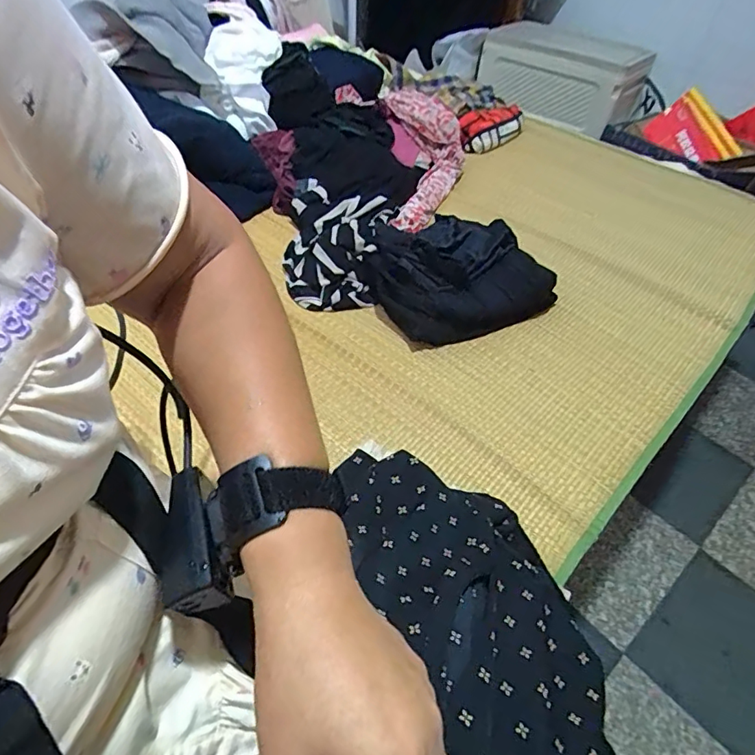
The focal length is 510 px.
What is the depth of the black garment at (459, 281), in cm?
74.2
